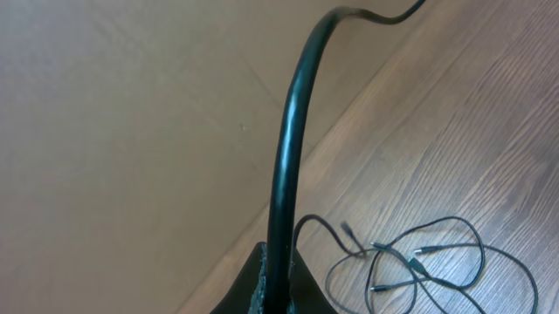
how far is it point (524, 78) to point (153, 152)
In millimeters, please.
793 millimetres
what is distance between point (400, 27) and point (188, 153)
In millimeters, please.
683 millimetres
Of the two, point (177, 277) and point (153, 152), which one is farther back?
point (177, 277)
In this photo, does point (400, 27) lie less than 2000 millimetres from the point the shot was taken from? Write 1 for yes and 0 for no.
1
what depth is point (394, 227) at
In millimeters, please.
587 millimetres
What distance is point (188, 153) from the camera at (millimeters)?
586 millimetres
